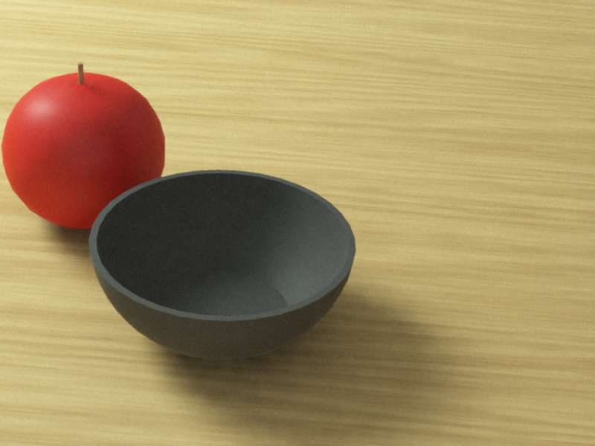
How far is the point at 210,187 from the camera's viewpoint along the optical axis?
0.52 metres

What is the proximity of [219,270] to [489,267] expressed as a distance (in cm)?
12.7

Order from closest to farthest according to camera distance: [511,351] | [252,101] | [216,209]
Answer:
1. [511,351]
2. [216,209]
3. [252,101]

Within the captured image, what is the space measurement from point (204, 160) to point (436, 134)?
5.25 inches

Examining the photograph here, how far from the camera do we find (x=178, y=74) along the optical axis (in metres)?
0.69

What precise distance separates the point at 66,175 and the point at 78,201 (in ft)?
0.04

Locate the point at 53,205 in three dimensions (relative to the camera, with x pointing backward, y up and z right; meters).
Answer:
(-0.519, 0.008, -0.109)

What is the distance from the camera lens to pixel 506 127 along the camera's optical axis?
2.166 feet

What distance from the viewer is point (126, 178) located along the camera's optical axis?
0.52m

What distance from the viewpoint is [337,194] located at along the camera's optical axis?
0.59 m

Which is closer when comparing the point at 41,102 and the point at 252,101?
the point at 41,102

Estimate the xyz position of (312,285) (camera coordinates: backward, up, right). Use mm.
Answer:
(-501, -27, 6)

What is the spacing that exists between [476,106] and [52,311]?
297 millimetres

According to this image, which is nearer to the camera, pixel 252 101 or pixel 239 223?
pixel 239 223

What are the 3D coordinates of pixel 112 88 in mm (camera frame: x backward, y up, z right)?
(-526, 61, -84)

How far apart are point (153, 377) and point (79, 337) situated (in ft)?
0.13

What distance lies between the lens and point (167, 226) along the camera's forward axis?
0.52m

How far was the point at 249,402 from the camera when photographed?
0.46 m

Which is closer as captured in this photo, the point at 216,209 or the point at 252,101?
the point at 216,209

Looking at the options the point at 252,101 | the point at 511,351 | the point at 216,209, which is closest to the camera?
the point at 511,351

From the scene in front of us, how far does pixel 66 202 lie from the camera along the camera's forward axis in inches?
20.29

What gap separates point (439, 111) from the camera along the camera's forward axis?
672mm

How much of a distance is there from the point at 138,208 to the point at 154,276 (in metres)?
0.03
